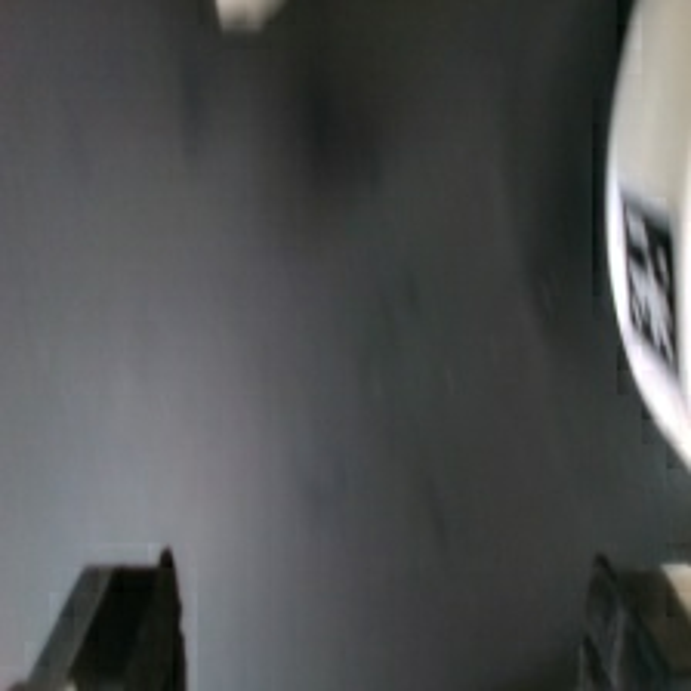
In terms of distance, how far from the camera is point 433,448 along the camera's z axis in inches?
5.47

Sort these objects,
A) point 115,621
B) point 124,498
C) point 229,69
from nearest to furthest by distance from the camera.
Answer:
point 115,621, point 229,69, point 124,498

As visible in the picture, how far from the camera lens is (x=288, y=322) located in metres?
0.133

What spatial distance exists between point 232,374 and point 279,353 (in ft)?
0.044

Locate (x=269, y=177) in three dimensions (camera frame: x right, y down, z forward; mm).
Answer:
(-21, -24, 126)

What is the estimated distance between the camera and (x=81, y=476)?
141 mm

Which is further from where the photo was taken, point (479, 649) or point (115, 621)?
point (479, 649)

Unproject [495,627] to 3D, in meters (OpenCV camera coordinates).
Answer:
(0.044, 0.049, 0.149)

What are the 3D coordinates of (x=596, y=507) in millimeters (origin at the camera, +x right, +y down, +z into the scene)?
(72, 27, 142)

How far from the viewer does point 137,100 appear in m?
0.123

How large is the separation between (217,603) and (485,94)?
11.2cm

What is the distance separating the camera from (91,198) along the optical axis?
0.127m

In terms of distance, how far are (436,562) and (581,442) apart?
0.149ft

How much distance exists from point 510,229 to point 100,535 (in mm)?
126

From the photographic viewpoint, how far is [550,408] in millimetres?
137

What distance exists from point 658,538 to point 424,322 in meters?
0.080

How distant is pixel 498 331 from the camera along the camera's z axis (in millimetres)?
133

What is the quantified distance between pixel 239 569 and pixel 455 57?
0.101 m

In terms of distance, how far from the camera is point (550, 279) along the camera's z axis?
13.0 cm

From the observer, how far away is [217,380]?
0.445 feet

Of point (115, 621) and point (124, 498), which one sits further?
point (124, 498)

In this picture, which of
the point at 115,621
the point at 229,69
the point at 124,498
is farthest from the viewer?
the point at 124,498

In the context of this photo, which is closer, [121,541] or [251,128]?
[251,128]
